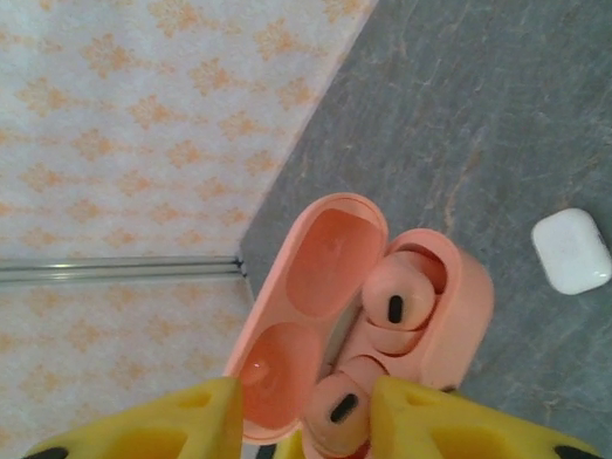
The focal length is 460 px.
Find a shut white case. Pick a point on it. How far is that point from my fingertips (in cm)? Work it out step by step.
Where the fingertips would meet: pixel (308, 397), depth ≈ 9.3 cm
Shut white case: pixel (572, 251), depth ≈ 32.6 cm
Forward = object depth - fingertip depth = 32.6 - 9.3 = 23.3 cm
Right of the fingertips ≈ 19.1 cm
Down from the fingertips ≈ -1.7 cm
Straight-line distance = √(forward² + right² + down²) = √(23.3² + 19.1² + (-1.7)²) = 30.2 cm
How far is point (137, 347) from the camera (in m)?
0.790
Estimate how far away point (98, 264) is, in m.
0.825
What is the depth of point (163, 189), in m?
0.733
